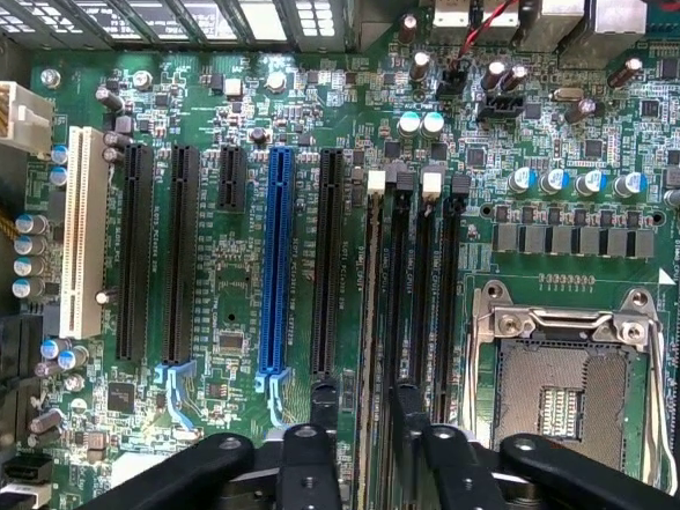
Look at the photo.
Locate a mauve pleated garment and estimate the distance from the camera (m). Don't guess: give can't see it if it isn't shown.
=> can't see it
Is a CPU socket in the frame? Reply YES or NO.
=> YES
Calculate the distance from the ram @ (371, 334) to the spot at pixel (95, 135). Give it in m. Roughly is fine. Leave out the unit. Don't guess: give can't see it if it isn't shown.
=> 0.14
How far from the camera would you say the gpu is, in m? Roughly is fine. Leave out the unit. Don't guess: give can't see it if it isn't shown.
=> can't see it
